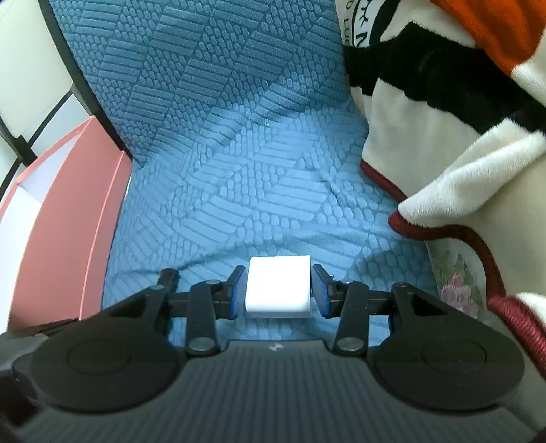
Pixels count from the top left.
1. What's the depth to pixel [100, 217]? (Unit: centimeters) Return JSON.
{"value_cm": 27.3}
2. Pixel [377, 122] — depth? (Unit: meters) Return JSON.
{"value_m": 0.212}
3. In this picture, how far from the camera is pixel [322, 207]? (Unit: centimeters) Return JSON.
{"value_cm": 24.3}
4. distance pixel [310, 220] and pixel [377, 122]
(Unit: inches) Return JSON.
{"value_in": 4.4}
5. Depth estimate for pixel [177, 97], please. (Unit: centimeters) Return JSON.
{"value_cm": 31.3}
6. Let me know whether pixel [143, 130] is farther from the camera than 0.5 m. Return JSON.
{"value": false}
